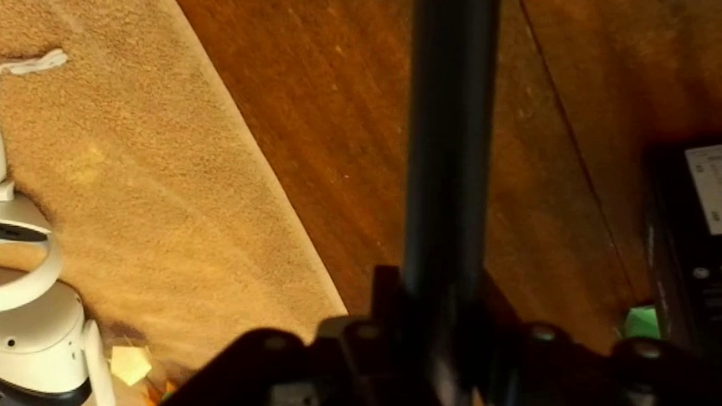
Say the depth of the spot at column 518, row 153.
38.5 cm
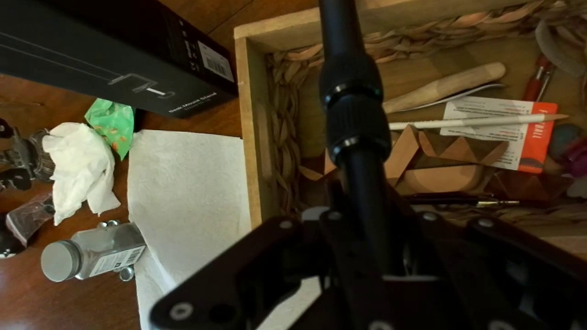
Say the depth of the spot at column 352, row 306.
7.5 cm
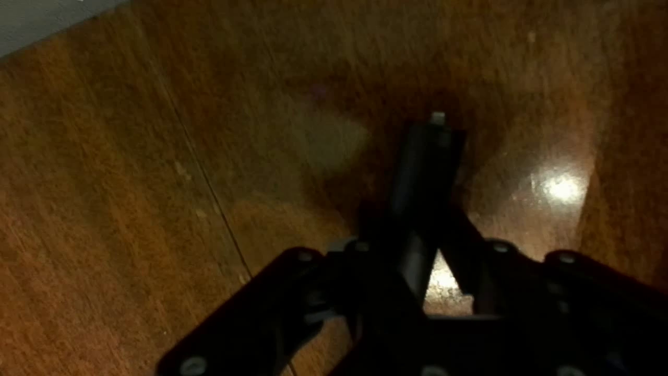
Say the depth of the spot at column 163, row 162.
17.3 cm
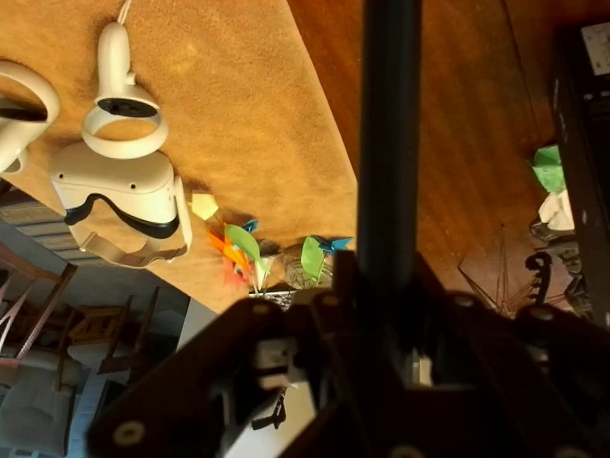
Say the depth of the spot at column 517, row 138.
54.4 cm
